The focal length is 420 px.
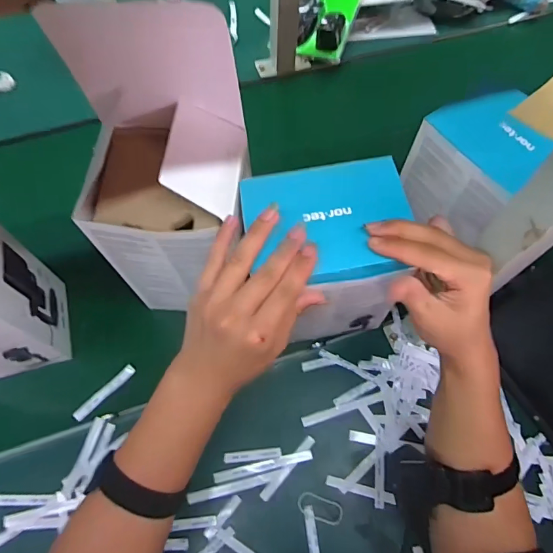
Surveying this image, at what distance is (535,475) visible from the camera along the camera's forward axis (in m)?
0.51

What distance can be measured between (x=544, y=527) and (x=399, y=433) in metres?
0.18

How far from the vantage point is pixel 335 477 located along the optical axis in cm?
50.1

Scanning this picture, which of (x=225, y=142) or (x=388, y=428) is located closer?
(x=225, y=142)

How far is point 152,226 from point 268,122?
49.0cm

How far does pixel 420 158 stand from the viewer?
48.2cm

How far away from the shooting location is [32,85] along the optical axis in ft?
3.10

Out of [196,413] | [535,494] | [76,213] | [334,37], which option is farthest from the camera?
[334,37]

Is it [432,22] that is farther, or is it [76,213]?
[432,22]

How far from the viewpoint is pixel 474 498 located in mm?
382

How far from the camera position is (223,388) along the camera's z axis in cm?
35.4

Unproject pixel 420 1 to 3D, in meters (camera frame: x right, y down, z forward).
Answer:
(0.289, -0.553, 0.851)

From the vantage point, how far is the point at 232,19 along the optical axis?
2.835 ft

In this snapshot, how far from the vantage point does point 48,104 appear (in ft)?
3.22

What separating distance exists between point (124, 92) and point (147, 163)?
68 millimetres

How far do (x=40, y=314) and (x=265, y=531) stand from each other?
365 mm

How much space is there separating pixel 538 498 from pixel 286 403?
31.7 cm

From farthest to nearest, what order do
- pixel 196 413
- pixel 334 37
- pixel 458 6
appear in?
pixel 458 6
pixel 334 37
pixel 196 413

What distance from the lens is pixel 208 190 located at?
38.1 cm

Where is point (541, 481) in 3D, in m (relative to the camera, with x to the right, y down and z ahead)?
(0.318, 0.247, 0.507)

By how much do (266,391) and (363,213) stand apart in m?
0.28

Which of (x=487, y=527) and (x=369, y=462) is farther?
(x=369, y=462)

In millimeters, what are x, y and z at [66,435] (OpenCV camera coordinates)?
(-266, 201, 535)
